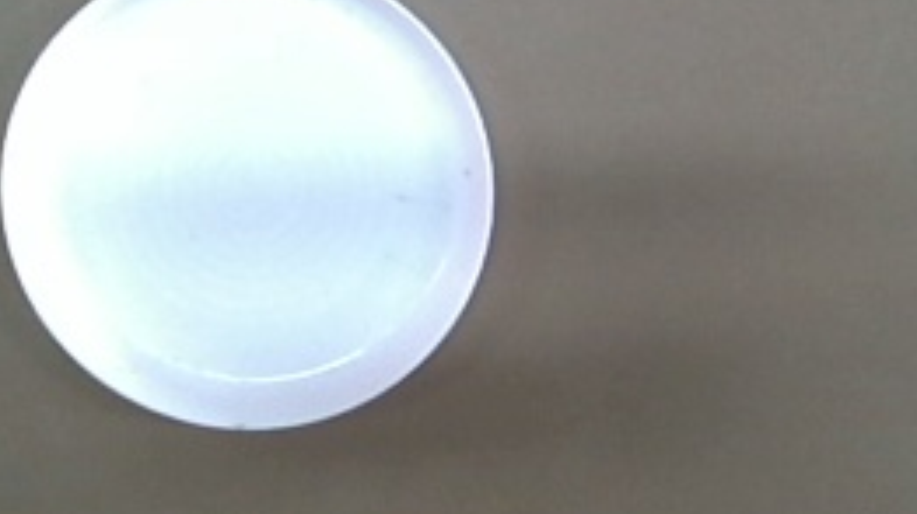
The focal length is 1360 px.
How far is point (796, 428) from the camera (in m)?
0.559
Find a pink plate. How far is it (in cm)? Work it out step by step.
Location: (250, 194)
Edges: (1, 192), (495, 192)
Apparent size = 495 − 1 = 494 px
True size ≈ 18.6 cm
Distance = focal length × true size / apparent size = 1360 × 18.6 / 494 = 51.2 cm
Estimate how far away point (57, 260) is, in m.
0.522
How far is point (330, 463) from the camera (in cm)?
55.0
